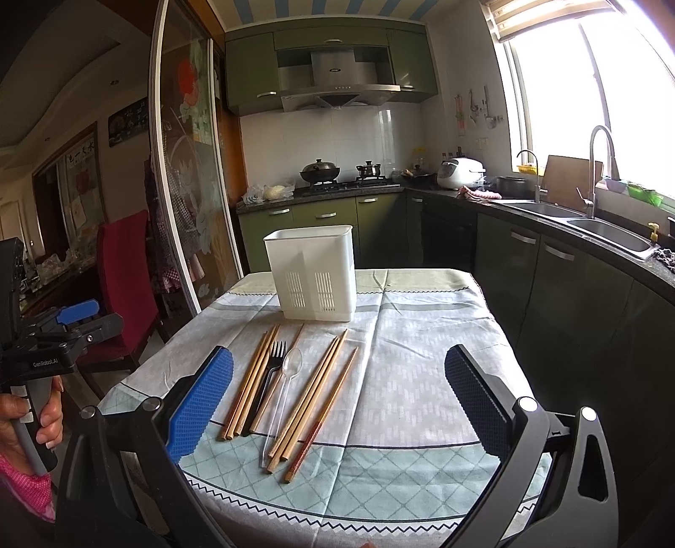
distance camera to the point at (x=430, y=480): 7 inches
closest to lens, the point at (x=417, y=348) or the point at (x=144, y=266): The point at (x=417, y=348)
direct distance the point at (x=199, y=350)–the point at (x=417, y=348): 14 inches
the point at (x=162, y=100) camera distance: 27 inches
d_depth(the point at (x=400, y=263), the point at (x=199, y=350)): 66 inches
